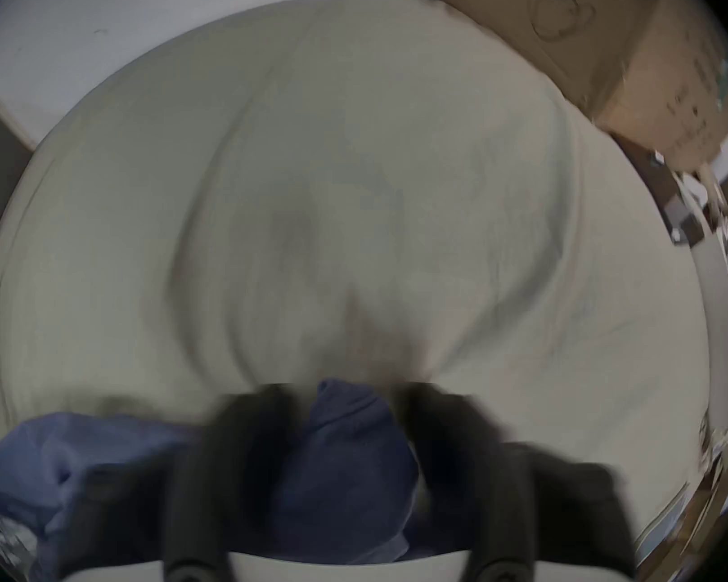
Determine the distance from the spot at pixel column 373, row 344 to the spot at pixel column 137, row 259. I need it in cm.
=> ~14.4 centimetres
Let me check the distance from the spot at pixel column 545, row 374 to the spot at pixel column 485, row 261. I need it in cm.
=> ~6.4 centimetres
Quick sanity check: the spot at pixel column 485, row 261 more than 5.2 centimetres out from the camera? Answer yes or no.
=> yes
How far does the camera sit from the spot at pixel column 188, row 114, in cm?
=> ~14.8 centimetres
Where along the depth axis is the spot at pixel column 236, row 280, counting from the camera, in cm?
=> ~11.3 centimetres
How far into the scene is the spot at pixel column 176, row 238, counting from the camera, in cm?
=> ~11.5 centimetres
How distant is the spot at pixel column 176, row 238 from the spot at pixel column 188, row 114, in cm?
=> ~13.5 centimetres
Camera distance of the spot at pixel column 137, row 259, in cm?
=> ~11.1 centimetres
